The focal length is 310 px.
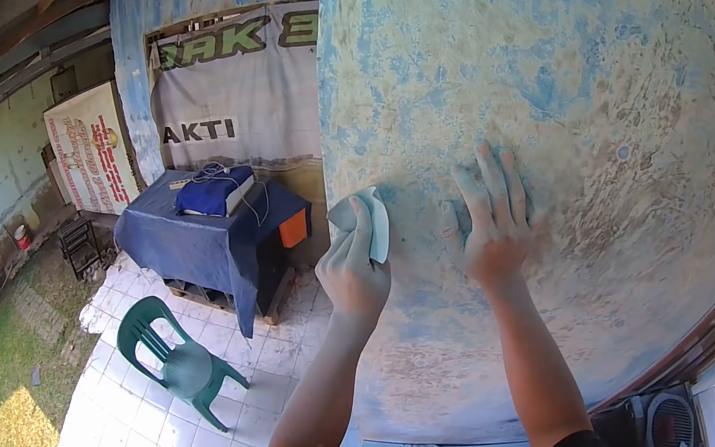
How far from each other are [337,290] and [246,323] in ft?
5.685

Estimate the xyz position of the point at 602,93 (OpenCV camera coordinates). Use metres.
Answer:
(0.243, -0.138, 0.217)

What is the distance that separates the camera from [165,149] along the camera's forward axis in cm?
242.0

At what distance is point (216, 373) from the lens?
5.033 feet

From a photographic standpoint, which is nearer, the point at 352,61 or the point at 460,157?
the point at 352,61

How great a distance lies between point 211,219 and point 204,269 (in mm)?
483

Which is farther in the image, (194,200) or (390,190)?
(194,200)

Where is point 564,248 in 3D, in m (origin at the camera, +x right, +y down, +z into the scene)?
(0.280, 0.032, 0.349)

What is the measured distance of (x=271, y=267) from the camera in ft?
7.732

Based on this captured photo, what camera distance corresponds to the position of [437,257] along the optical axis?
398 millimetres

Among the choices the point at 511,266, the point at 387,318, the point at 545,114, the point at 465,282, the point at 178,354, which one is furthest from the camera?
the point at 178,354

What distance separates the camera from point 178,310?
2.546 metres

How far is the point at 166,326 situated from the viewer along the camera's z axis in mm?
2356

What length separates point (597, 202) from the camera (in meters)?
0.295

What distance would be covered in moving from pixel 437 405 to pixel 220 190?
1.624 meters

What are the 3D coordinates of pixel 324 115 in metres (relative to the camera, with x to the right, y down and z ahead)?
(-0.034, -0.108, 0.296)

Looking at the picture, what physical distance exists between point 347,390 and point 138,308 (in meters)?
1.661

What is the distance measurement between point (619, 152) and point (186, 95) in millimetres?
2694

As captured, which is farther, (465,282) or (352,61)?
(465,282)

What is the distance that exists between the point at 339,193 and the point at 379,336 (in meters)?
0.321

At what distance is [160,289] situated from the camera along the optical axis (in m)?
2.609

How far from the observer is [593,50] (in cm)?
19.5

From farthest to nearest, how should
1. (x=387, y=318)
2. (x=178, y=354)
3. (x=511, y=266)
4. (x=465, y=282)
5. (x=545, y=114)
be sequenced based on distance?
(x=178, y=354) → (x=387, y=318) → (x=465, y=282) → (x=511, y=266) → (x=545, y=114)
